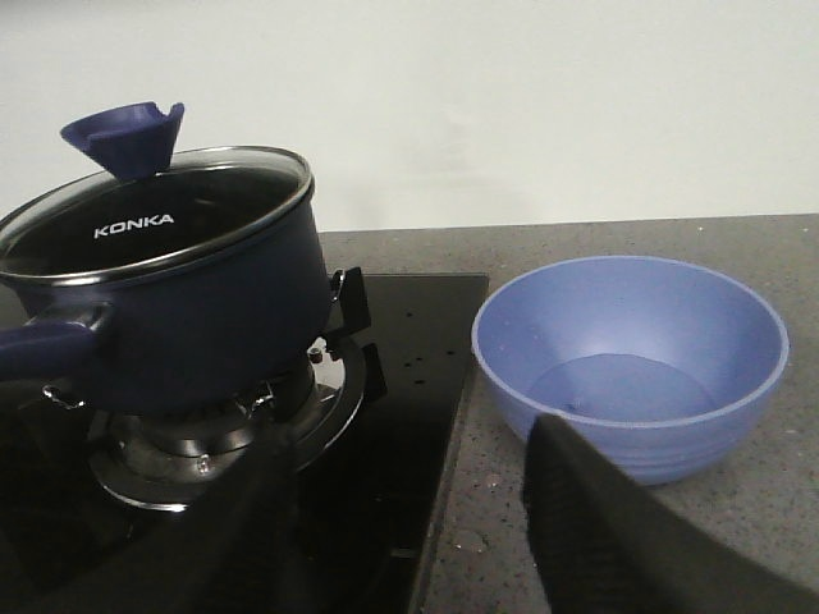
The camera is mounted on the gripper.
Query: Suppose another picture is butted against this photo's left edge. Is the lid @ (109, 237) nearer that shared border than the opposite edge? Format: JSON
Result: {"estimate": "yes"}
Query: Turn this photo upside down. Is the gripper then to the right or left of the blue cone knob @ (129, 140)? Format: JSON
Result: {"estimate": "left"}
